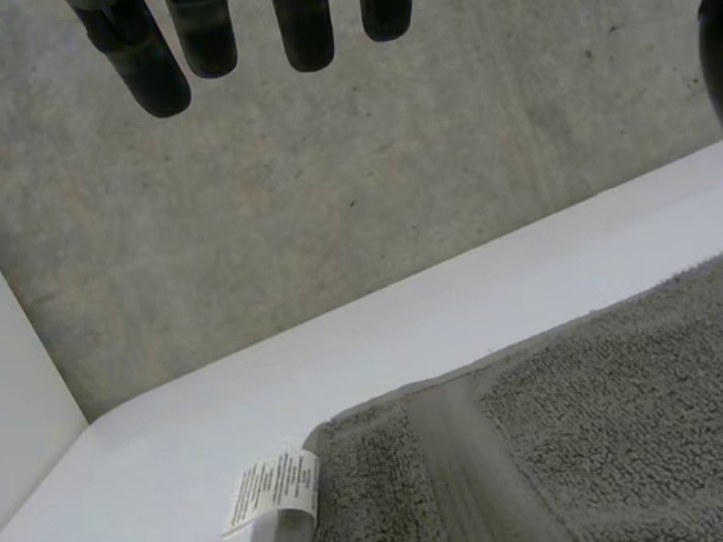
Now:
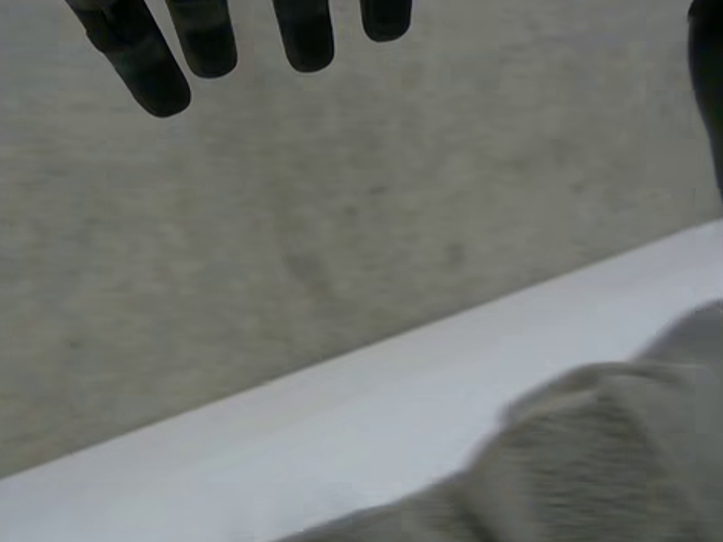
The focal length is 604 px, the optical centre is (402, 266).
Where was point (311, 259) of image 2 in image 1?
[552, 106]
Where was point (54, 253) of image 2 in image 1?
[328, 122]
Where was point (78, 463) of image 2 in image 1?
[373, 302]
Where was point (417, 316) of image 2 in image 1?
[659, 156]
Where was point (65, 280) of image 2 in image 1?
[339, 146]
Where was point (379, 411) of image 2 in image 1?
[663, 228]
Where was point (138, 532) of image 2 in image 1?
[474, 331]
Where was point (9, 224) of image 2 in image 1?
[290, 99]
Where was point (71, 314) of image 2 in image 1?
[347, 176]
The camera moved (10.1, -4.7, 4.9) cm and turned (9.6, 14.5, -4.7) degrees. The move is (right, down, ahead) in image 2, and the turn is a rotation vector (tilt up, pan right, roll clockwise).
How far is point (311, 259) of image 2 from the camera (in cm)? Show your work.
In image 1: (552, 106)
Lens distortion: small
With the camera's turn undone = (552, 106) rotated by (-9.6, -14.5, 4.7) degrees = (402, 220)
Shift in x = 402 − 311 = 91 px
Pixels from centre = 402 − 402 = 0 px
Depth = (focal length × move right − pixels from centre × move ahead) / shift = (604 × 10.1 − 0 × 4.9) / 91 = (6100.4 − 0) / 91 = 6100.4 / 91 = 67.0 cm
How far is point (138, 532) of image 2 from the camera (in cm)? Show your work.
In image 1: (474, 331)
Lens distortion: small
With the camera's turn undone = (474, 331) rotated by (-9.6, -14.5, 4.7) degrees = (310, 437)
Shift in x = 310 − 138 = 172 px
Pixels from centre = 310 − 402 = -92 px
Depth = (focal length × move right − pixels from centre × move ahead) / shift = (604 × 10.1 − (-92) × 4.9) / 172 = (6100.4 − (-450.8)) / 172 = 6551.2 / 172 = 38.1 cm
